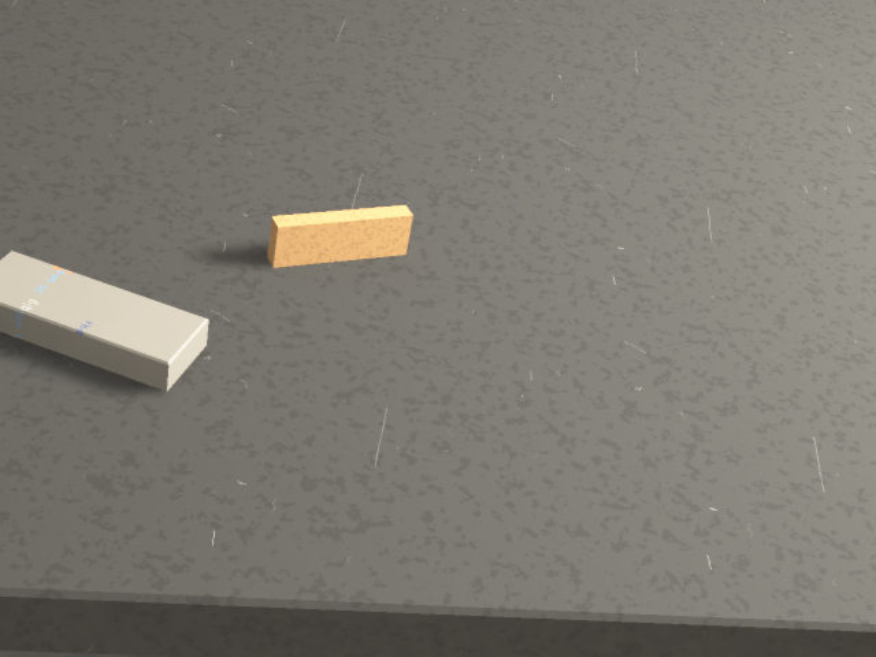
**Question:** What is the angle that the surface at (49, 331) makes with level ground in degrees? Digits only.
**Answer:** 90

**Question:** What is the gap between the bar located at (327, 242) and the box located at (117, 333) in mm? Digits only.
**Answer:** 66

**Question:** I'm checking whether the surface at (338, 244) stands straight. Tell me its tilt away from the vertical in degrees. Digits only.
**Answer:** 0

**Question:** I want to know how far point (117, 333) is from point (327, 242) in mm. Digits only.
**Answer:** 117

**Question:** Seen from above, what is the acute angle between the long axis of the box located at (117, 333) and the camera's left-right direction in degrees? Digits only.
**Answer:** 19

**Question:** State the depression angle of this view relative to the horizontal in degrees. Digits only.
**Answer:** 36

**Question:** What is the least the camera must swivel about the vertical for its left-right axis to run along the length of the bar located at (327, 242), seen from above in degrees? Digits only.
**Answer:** 23

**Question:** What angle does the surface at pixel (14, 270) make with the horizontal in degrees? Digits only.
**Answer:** 0

